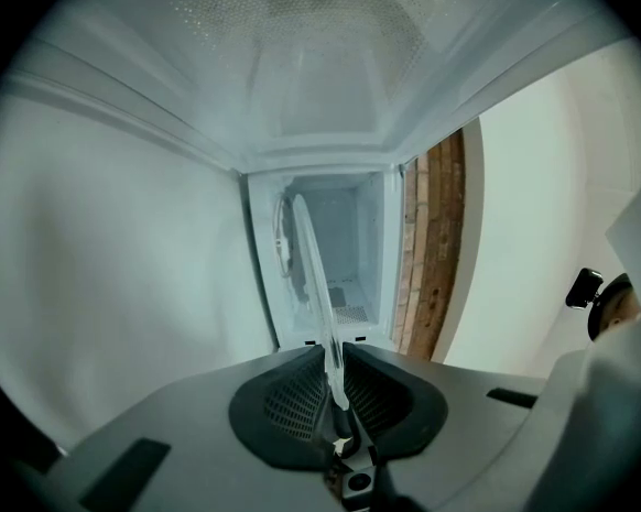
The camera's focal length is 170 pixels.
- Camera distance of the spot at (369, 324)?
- approx. 11.6 inches
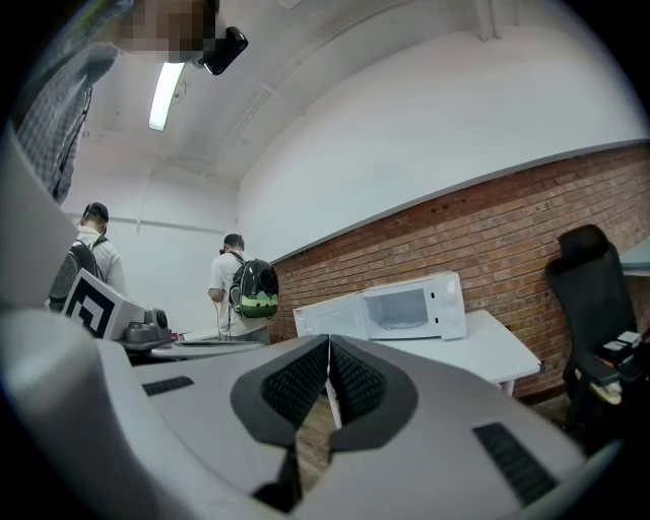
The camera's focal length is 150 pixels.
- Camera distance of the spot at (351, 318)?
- approx. 25.8 inches
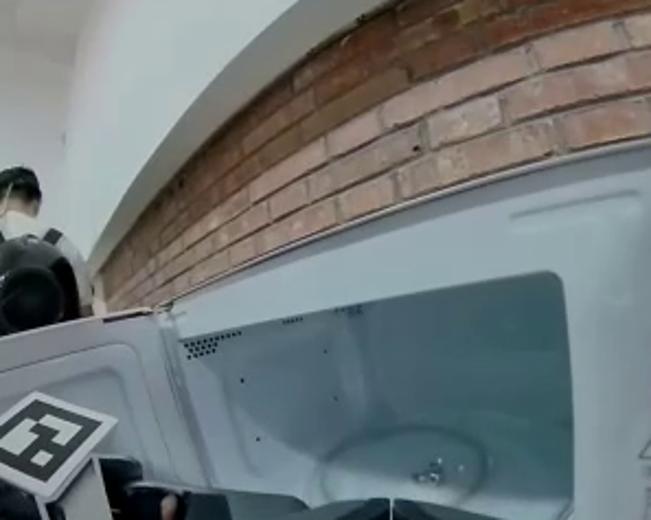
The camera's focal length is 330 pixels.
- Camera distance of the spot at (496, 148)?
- approx. 15.9 inches
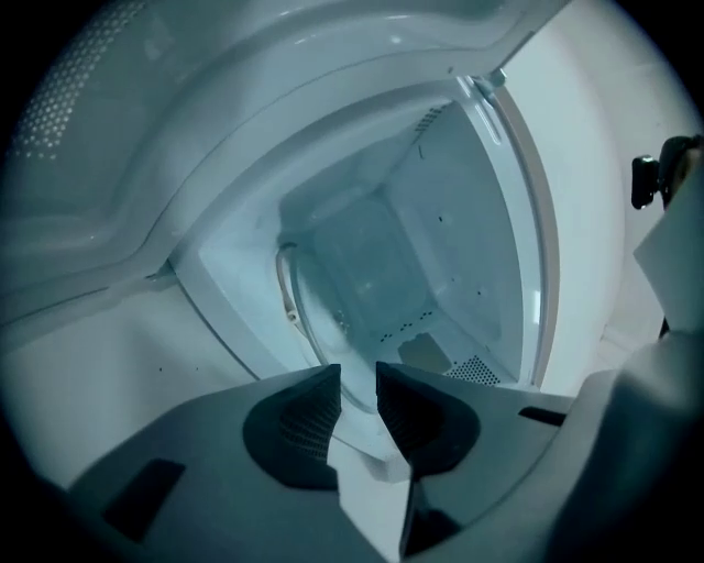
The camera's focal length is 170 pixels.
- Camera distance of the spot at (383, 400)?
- approx. 3.5 inches
